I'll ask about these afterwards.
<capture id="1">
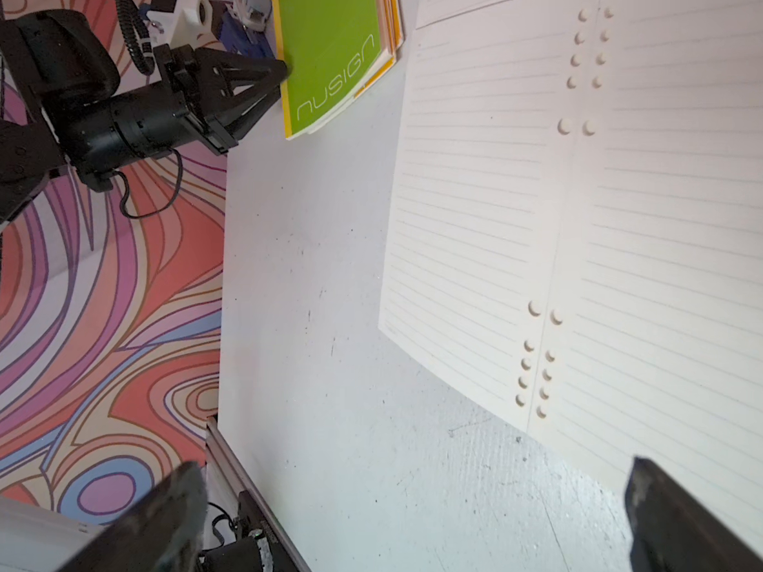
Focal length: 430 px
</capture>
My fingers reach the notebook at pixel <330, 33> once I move 8.5 cm left, 6.8 cm up and 36.6 cm forward.
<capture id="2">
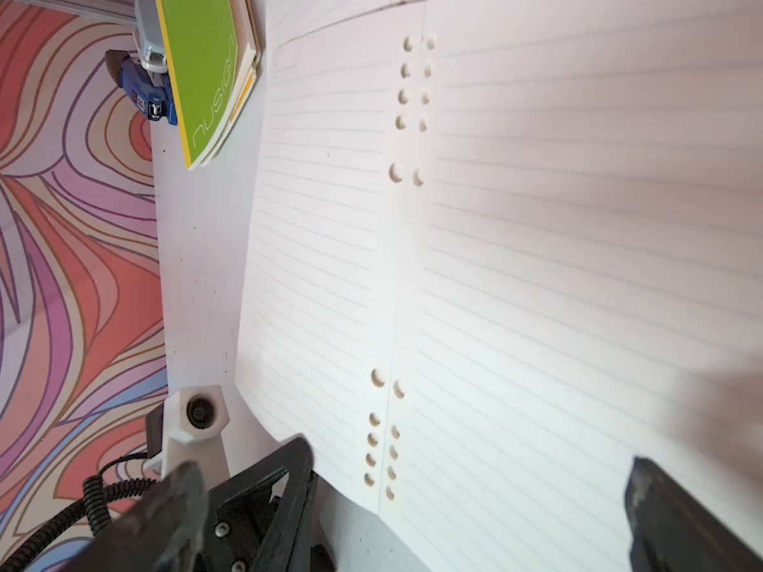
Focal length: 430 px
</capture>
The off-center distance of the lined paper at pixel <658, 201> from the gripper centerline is 6.0 cm right.
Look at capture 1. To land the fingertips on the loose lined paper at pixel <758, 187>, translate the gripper 12.3 cm right, 3.3 cm up and 8.8 cm forward.
